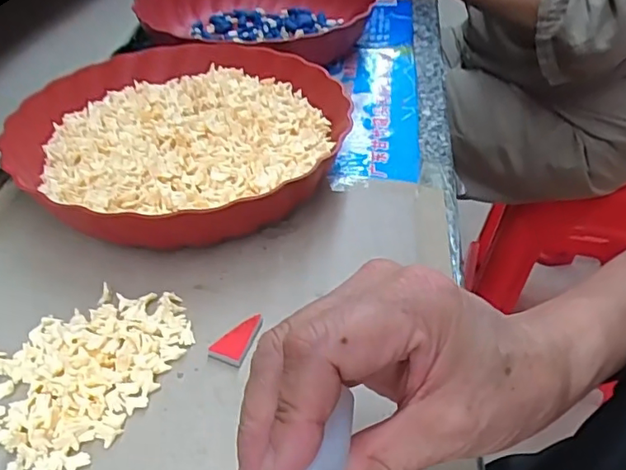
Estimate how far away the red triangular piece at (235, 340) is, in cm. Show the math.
Edge pixels: (261, 314), (232, 366)
True size ≈ 3.3 cm
Size in the image = √((261 − 232)² + (366 − 314)²) = 60 px
Focal length ≈ 560 px
Depth = focal length × true size ÷ size in the image = 560 × 3.3 ÷ 60 = 30.8 cm
